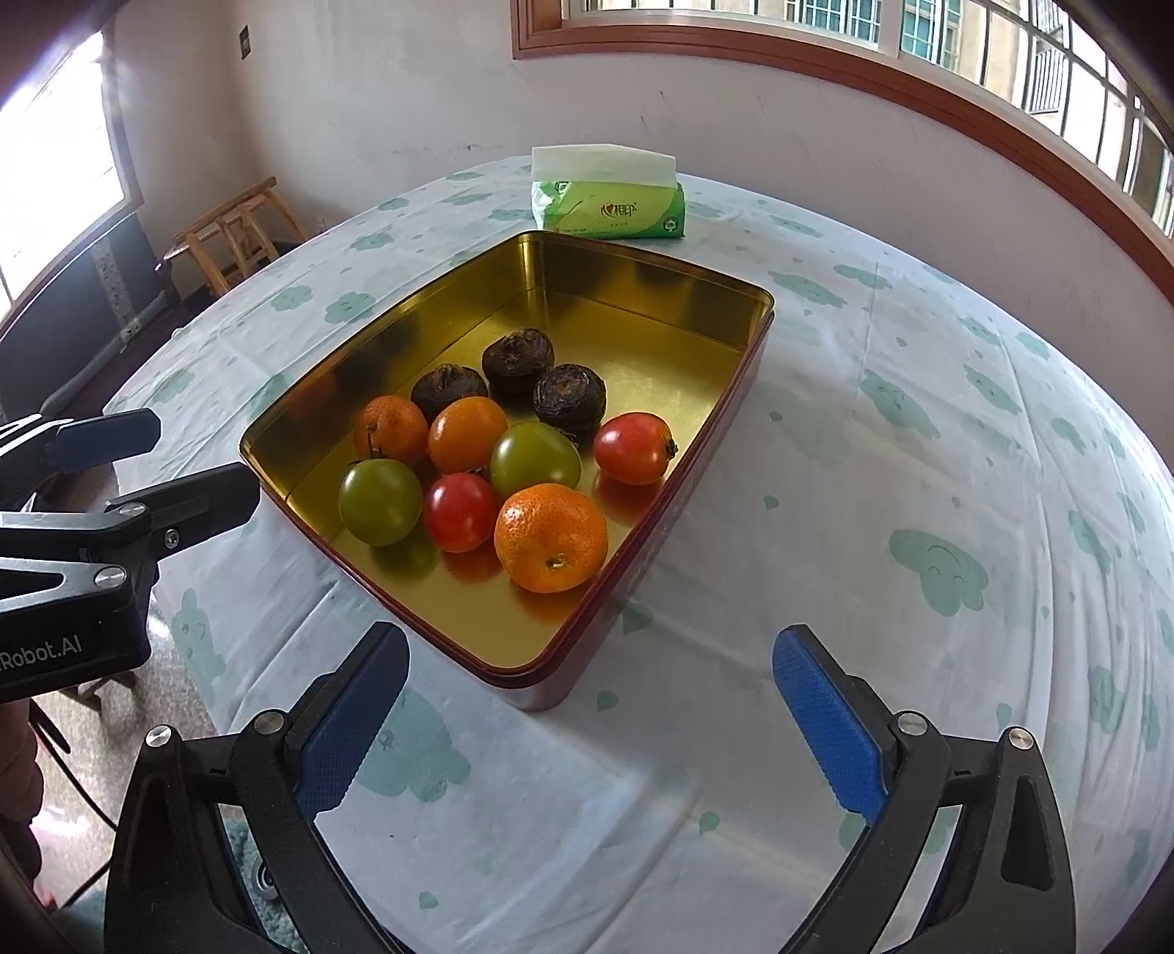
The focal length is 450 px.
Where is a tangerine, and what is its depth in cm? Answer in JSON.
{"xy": [389, 428], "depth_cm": 18.5}
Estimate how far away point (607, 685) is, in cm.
15.3
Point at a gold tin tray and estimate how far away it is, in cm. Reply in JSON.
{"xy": [670, 332], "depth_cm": 27.3}
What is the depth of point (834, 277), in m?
0.345
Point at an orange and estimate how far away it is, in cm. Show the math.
Location: (548, 534)
Edges: (501, 562), (601, 512)
Apparent span = sqrt((601 - 501)^2 + (562 - 512)^2) = 112 px
Real span ≈ 3.9 cm
Distance = focal length * real span / apparent span = 450 * 3.9 / 112 = 15.7 cm
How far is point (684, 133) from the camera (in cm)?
63.7
